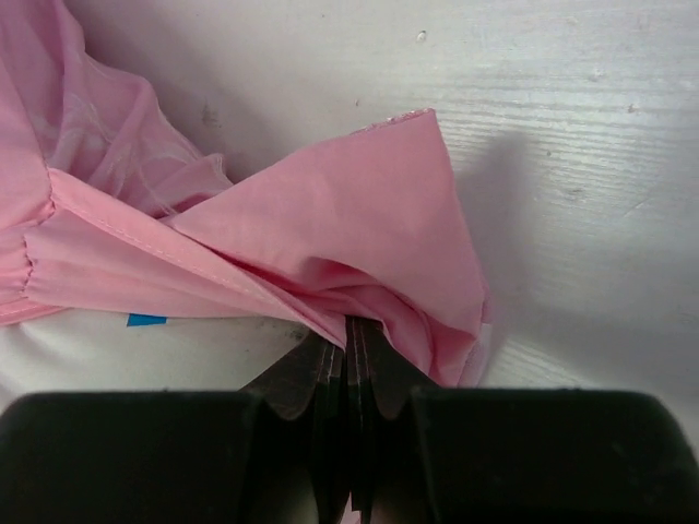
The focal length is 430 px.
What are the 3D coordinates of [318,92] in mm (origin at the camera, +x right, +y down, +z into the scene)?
(-13, -77, 195)

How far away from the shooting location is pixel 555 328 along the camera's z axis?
15.3cm

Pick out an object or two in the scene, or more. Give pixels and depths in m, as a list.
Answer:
- pillowcase (350, 218): 0.129 m

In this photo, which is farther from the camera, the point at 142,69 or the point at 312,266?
the point at 142,69

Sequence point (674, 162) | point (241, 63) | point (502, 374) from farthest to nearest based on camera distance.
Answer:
1. point (241, 63)
2. point (502, 374)
3. point (674, 162)

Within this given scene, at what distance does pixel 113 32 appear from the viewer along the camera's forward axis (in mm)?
287

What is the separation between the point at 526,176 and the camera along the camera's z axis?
0.15 metres

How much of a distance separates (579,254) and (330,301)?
0.09 m

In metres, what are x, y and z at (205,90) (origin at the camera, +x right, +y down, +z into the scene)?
(-0.080, -0.096, 0.241)

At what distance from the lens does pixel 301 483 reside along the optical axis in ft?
0.19

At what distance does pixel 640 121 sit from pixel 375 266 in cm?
9.0

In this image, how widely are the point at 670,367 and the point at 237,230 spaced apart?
14.4cm

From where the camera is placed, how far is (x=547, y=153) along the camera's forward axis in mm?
143

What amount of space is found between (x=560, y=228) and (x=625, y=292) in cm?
2.8

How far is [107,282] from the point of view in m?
0.20

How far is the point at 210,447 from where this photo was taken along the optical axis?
0.100ft

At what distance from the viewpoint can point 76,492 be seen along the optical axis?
2.9cm

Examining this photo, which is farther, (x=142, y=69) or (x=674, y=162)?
(x=142, y=69)
